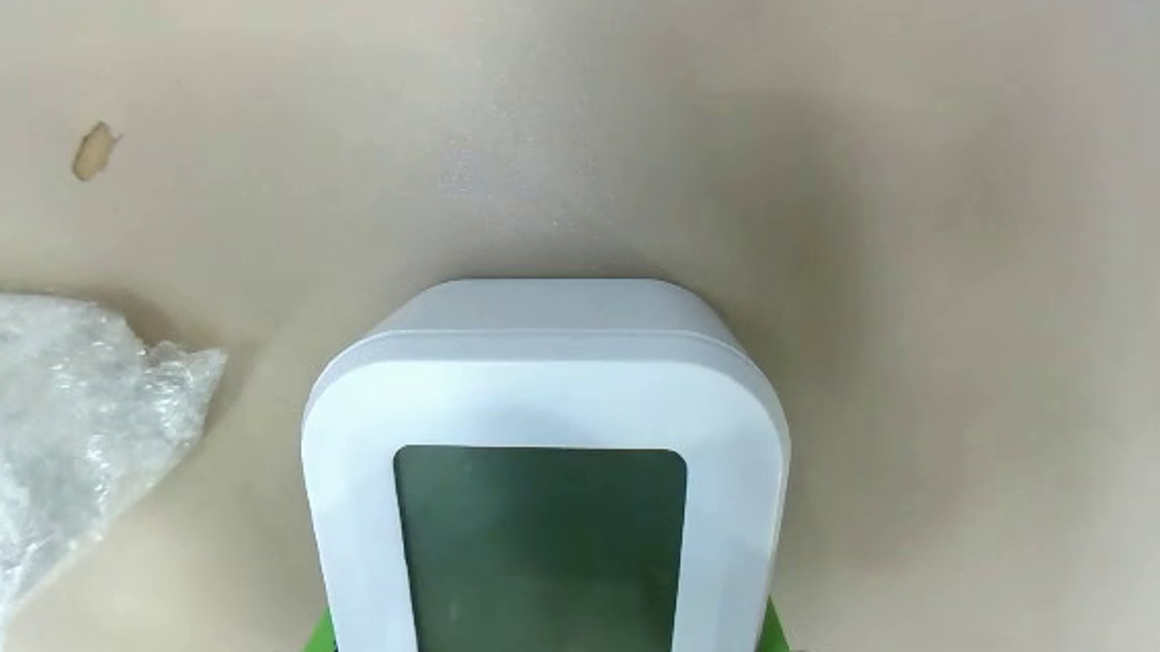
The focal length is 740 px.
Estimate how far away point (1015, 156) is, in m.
0.11
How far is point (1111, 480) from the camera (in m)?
0.13
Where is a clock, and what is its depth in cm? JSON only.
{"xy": [546, 486], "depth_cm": 9.1}
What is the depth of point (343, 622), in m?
0.10
